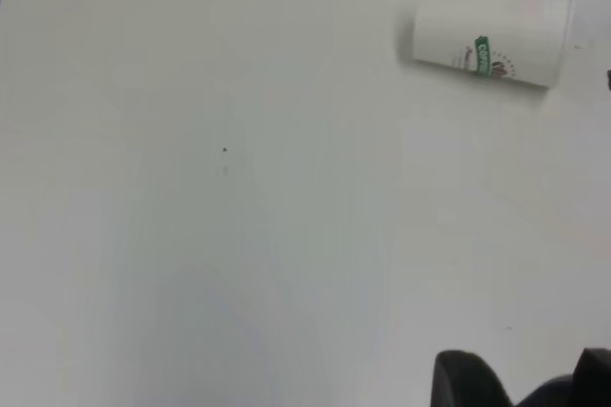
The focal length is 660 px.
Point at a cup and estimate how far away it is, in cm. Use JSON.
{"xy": [491, 33], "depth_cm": 53.1}
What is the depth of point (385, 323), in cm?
49.2
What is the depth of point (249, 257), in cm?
52.1
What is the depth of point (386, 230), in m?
0.524
